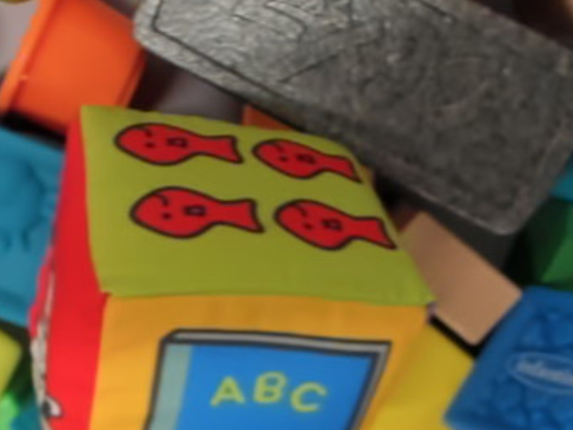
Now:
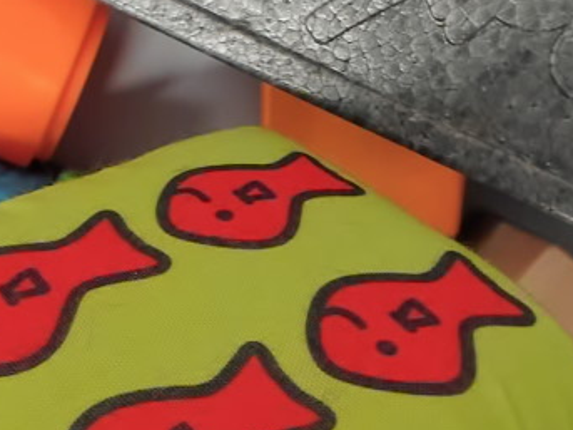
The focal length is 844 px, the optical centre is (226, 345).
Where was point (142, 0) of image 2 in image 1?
[172, 50]
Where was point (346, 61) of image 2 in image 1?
[293, 93]
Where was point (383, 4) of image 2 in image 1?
[315, 61]
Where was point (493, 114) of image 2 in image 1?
[379, 129]
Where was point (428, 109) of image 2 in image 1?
[341, 125]
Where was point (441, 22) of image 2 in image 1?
[349, 73]
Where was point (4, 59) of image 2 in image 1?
[84, 79]
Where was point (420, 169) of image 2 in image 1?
hidden
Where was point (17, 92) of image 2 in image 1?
[90, 100]
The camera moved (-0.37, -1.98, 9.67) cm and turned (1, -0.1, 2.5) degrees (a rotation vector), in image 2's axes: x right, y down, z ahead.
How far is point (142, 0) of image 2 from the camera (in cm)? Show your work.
In image 1: (172, 50)
Lens distortion: small
With the camera's turn undone = (172, 50) rotated by (-1, 0.1, -2.5) degrees = (161, 69)
Parallax in y = 69 - 0 = 69 px
Pixels from centre = 69 - 345 = -276 px
Depth = (focal length * move down - pixels from centre * move ahead) / parallax = (844 * (-1.98) - (-276) * 9.67) / 69 = (-1671.12 - (-2668.92)) / 69 = 997.8 / 69 = 14.5 cm
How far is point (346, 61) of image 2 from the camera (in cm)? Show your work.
In image 1: (293, 93)
Lens distortion: small
With the camera's turn undone = (293, 93) rotated by (-1, 0.1, -2.5) degrees = (283, 106)
Parallax in x = 283 - 346 = -63 px
Pixels from centre = 283 - 226 = 57 px
Depth = (focal length * move right - pixels from centre * move ahead) / parallax = (844 * (-0.37) - 57 * 9.67) / (-63) = (-312.28 - 551.19) / (-63) = -863.47 / (-63) = 13.7 cm
